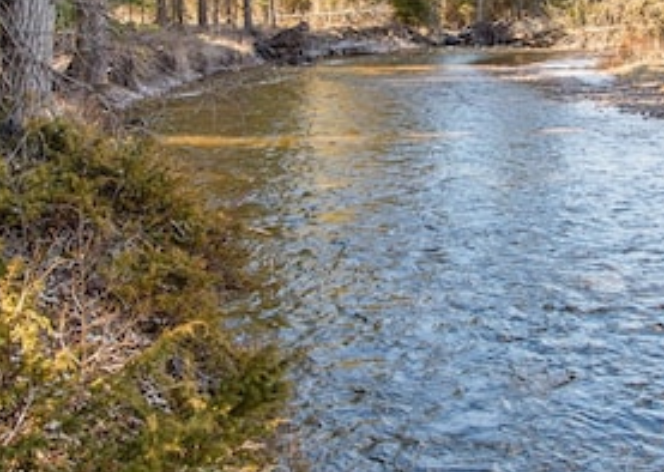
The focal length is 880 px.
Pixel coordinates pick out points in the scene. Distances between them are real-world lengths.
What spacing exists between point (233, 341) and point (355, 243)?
3.00 metres

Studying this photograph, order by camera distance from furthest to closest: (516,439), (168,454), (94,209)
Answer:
(94,209), (516,439), (168,454)

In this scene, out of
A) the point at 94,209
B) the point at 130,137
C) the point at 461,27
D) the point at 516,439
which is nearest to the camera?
the point at 516,439

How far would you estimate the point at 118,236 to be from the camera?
630cm

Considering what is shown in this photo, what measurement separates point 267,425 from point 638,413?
8.05 feet

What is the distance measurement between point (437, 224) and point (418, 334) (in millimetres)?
3363

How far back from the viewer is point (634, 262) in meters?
8.20

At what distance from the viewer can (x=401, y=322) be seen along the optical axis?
22.5ft

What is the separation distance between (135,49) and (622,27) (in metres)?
22.5

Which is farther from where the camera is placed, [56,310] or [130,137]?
[130,137]

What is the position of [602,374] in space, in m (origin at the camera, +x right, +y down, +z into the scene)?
(1.79, 0.91, 5.78)

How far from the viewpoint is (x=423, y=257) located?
8530 millimetres

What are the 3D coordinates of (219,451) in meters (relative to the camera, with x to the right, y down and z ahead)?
(-0.37, 0.72, 3.18)

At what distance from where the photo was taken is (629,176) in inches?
482

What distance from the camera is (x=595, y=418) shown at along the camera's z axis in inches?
204

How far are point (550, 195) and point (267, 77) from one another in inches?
646

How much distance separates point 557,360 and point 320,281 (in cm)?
244

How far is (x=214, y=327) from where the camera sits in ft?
18.1

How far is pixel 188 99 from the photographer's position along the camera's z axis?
808 inches

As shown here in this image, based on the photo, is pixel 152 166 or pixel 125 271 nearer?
pixel 125 271

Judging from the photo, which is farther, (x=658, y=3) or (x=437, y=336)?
(x=658, y=3)

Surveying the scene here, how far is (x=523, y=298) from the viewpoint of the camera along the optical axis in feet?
24.2

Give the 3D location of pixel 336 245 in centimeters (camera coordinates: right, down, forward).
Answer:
(6, 8, 889)
